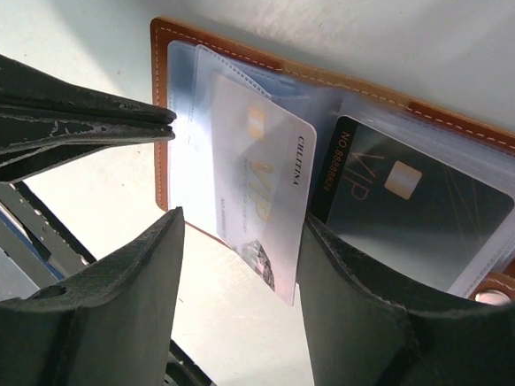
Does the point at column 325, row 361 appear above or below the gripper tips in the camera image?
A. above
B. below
B.
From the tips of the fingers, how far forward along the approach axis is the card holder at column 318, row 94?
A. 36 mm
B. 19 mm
B.
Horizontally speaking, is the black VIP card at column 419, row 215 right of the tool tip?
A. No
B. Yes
B.
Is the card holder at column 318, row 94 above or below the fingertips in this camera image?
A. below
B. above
B.
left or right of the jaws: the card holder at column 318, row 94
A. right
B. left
A.
